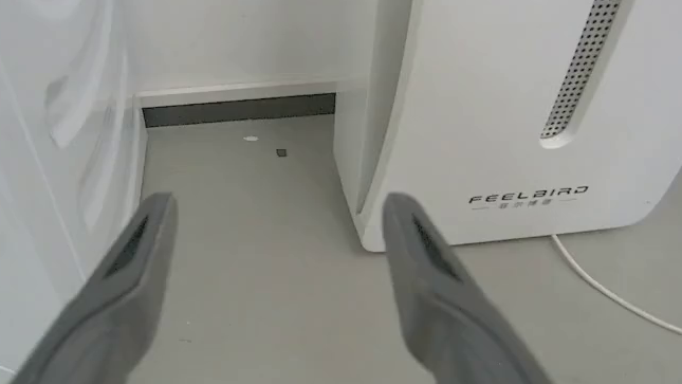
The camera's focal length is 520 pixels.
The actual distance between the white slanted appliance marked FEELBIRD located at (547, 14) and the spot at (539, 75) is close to 6 cm.
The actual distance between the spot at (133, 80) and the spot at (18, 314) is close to 51 cm.
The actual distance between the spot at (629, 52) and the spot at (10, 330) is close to 59 cm.
